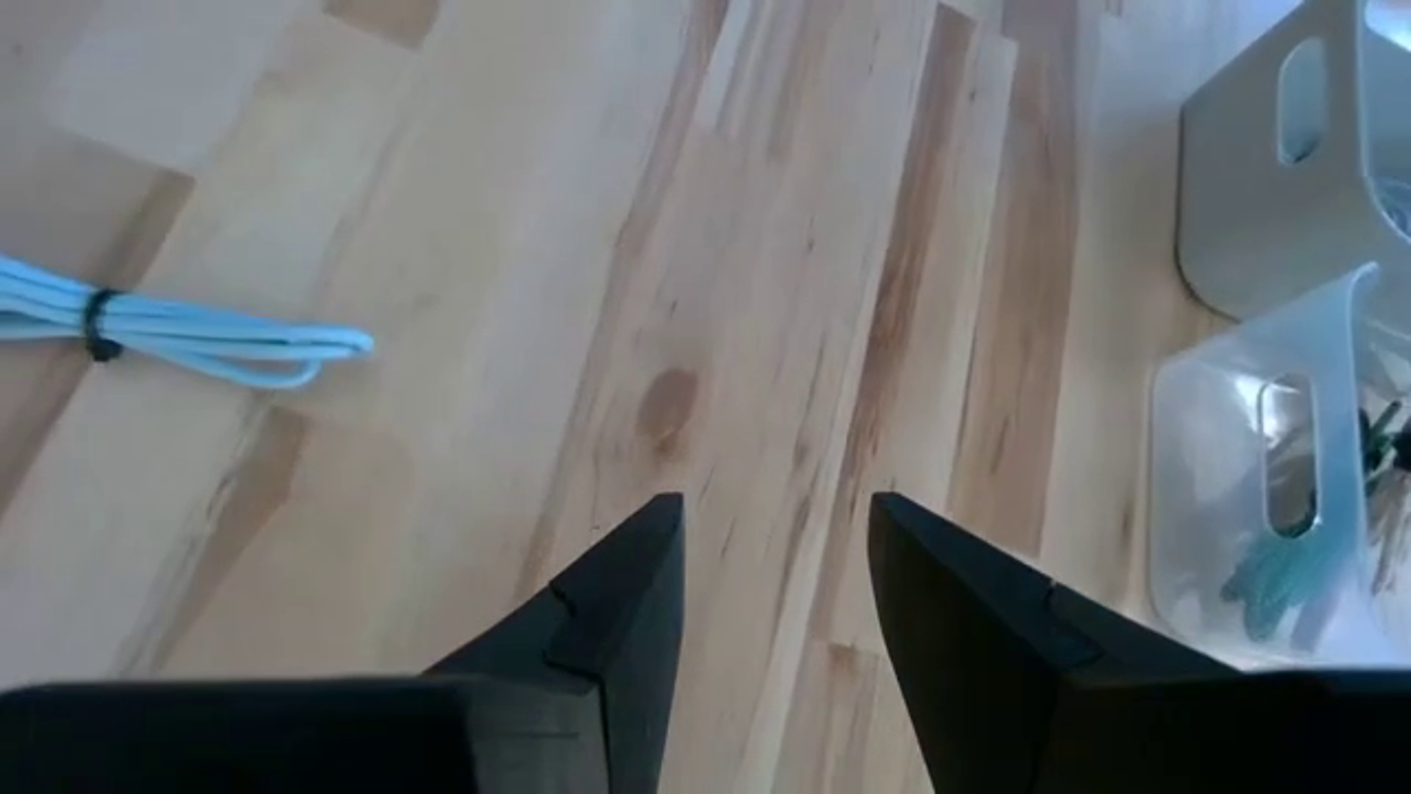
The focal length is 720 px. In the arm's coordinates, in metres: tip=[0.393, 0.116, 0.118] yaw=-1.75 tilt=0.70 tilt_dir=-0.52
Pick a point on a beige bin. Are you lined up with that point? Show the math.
Beige bin: pixel (1295, 122)
Spot straight below the gripper: (644, 570)
Gap right in the picture: about 0.252 m
Gap up in the picture: about 0.178 m
Picture right, in the arm's axes = (cos(yaw), sin(yaw)) = (cos(-1.75), sin(-1.75)) = (-0.178, -0.984)
Picture up, in the arm's axes = (-sin(yaw), cos(yaw)) = (0.984, -0.178)
Move = gap right * picture right + gap up * picture up = 0.252 * (-0.178, -0.984) + 0.178 * (0.984, -0.178) = (0.130, -0.280) m
Goal = tip + move = (0.393, 0.116) + (0.130, -0.280) = (0.523, -0.164) m
Length of the move = sqrt(0.130^2 + (-0.280)^2) = 0.309 m
Lined up (within 0.02 m)? 0.309 >= 0.02, so no
